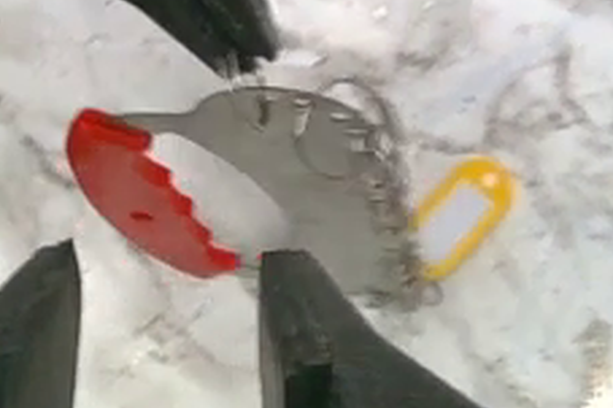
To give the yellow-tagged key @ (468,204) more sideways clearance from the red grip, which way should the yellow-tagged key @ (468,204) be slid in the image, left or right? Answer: Right
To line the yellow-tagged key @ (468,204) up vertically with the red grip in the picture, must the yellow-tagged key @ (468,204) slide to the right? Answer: No
